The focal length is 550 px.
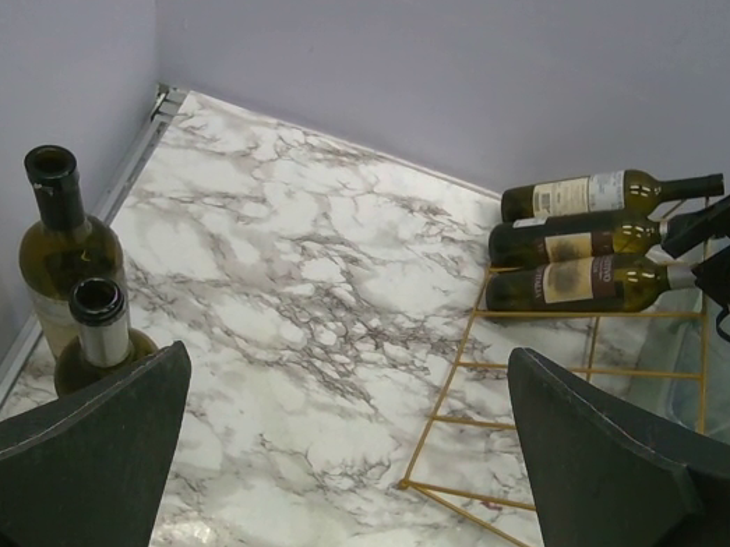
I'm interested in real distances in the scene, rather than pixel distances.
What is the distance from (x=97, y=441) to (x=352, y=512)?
0.518 metres

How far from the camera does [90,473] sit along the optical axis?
96 mm

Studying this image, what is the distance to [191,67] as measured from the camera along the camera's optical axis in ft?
2.694

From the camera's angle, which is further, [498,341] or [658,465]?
[498,341]

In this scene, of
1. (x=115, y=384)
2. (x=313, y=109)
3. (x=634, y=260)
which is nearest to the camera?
(x=115, y=384)

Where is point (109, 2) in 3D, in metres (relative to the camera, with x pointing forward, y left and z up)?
(0.608, 0.280, 0.298)

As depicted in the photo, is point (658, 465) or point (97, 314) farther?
point (97, 314)

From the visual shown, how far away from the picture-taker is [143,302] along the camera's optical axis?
2.060ft

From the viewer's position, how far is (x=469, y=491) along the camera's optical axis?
2.013 ft

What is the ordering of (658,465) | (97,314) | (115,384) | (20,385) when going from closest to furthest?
(658,465)
(115,384)
(97,314)
(20,385)

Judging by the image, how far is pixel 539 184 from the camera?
32.09 inches

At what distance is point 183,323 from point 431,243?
0.372 metres

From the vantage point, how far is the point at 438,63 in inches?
30.08

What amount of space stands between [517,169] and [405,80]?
9.32 inches

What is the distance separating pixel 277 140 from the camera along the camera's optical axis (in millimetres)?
837

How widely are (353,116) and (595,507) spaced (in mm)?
813

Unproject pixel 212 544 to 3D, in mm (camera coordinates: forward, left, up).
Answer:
(513, 145, -259)

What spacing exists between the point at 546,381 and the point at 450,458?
553mm

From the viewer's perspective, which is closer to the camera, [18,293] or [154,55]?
[18,293]

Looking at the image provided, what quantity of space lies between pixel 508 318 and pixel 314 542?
403mm

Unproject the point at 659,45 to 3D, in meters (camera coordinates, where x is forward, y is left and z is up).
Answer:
(0.701, -0.379, 0.294)

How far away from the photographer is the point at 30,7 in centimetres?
46.4

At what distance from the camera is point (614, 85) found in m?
0.751
